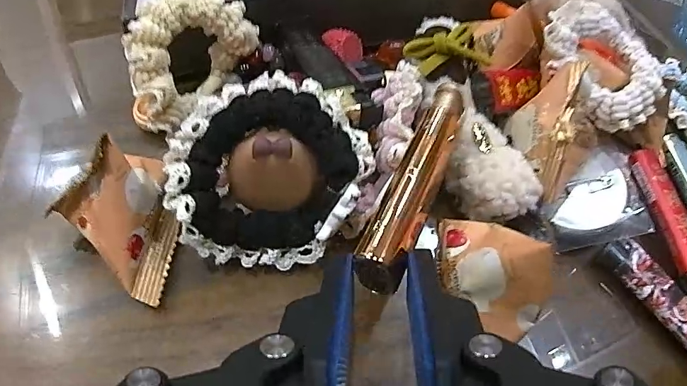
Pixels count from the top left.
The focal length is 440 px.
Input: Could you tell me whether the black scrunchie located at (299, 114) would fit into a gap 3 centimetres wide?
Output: no
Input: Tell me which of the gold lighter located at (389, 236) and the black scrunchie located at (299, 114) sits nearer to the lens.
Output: gold lighter
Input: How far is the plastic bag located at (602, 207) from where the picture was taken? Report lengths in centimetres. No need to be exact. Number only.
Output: 17
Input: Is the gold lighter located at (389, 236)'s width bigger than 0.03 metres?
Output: no
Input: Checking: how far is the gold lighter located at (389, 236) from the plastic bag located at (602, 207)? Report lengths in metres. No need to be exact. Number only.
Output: 0.11
